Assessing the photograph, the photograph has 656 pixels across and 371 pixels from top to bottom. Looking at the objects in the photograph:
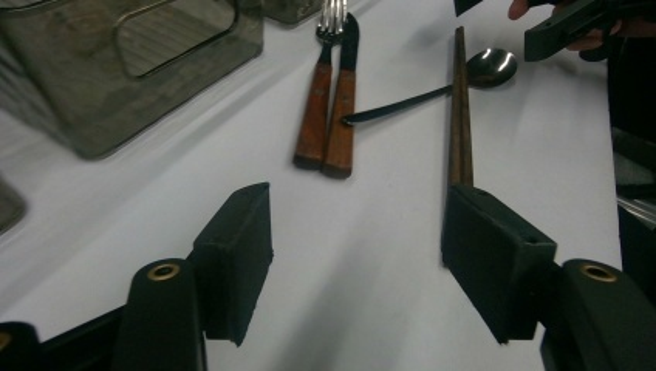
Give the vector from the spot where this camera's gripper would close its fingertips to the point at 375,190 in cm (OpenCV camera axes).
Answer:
(1.7, -0.5, 7.6)

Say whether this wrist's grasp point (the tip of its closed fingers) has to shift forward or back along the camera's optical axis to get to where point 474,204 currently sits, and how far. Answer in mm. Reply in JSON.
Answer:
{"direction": "back", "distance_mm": 32}

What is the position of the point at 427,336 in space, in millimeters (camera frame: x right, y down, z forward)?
(43, 65, 144)

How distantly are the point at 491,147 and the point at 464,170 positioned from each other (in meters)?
0.045

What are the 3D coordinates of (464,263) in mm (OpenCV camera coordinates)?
(35, 20, 86)

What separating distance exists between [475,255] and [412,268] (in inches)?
3.37

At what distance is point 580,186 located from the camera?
8.58 inches

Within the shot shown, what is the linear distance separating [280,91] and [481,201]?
178 mm

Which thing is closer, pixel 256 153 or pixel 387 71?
pixel 256 153

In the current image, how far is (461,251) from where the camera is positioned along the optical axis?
8.7cm

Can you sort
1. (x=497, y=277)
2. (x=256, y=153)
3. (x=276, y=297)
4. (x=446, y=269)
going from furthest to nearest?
1. (x=256, y=153)
2. (x=446, y=269)
3. (x=276, y=297)
4. (x=497, y=277)

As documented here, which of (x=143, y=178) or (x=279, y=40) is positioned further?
(x=279, y=40)

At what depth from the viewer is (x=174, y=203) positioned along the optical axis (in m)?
0.166

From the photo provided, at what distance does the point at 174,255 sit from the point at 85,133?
2.99 inches

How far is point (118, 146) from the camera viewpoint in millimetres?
179

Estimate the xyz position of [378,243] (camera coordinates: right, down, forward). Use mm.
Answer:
(25, 29, 169)

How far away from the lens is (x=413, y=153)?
0.214 meters

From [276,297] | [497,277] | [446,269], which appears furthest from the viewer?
[446,269]

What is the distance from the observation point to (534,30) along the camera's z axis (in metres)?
0.198

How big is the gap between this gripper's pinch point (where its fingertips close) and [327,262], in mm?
55

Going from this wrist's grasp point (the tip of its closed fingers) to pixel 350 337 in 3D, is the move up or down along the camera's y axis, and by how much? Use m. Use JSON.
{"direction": "down", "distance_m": 0.056}

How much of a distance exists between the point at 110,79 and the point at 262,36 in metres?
0.122

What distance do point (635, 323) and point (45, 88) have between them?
198mm

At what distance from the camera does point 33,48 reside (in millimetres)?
125

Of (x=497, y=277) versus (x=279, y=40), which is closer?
(x=497, y=277)

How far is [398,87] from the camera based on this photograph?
257 mm

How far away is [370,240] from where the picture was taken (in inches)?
6.68
